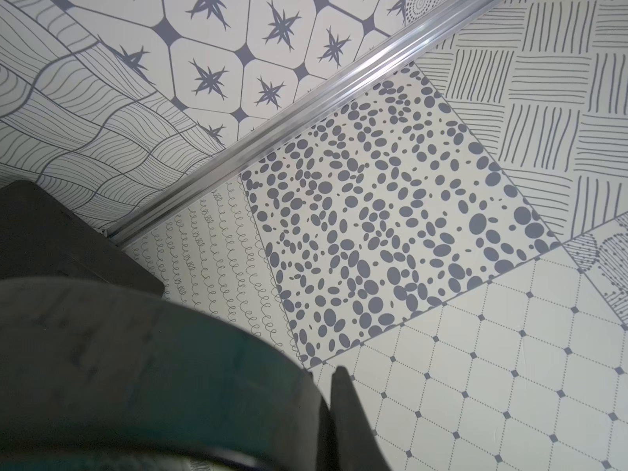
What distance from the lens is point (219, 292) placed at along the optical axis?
43.3 centimetres

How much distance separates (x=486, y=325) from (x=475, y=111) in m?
0.266

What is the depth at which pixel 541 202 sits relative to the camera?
308 mm

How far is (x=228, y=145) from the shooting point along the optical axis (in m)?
0.454

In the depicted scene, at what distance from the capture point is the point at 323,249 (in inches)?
15.29

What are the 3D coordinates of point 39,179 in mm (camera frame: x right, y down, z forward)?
(-374, -72, 364)

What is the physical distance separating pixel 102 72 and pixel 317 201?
0.953ft

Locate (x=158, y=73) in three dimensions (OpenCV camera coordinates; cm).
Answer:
(-18.5, -17.9, 31.3)

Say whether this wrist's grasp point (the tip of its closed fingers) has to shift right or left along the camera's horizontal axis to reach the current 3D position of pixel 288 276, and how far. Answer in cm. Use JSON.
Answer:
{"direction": "left", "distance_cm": 4.0}

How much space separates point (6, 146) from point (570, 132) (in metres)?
0.676

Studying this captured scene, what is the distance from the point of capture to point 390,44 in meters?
0.397

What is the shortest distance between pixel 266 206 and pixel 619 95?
0.480 m

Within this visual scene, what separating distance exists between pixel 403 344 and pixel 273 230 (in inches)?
9.50

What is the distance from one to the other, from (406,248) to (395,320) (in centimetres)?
8.9

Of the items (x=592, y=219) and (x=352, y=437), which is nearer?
(x=352, y=437)

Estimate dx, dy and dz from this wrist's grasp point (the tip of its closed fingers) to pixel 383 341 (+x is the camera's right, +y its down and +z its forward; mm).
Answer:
(86, 76, 237)

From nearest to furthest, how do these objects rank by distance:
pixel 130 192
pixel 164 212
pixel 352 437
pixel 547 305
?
pixel 352 437 < pixel 547 305 < pixel 130 192 < pixel 164 212

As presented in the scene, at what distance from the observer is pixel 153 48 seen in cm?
29.0

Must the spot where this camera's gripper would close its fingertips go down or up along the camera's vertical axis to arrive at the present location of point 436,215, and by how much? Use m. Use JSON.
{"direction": "up", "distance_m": 0.074}

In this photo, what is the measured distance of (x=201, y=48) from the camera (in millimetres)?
310

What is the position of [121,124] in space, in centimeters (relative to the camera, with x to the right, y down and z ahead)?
(-25.0, -13.6, 34.6)

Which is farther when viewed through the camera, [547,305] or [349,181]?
[349,181]

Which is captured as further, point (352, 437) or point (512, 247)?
point (512, 247)

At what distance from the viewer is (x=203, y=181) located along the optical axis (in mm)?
462

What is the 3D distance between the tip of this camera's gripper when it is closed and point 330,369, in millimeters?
278

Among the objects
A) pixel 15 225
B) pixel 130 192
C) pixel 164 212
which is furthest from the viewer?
pixel 164 212

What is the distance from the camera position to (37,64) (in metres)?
0.262
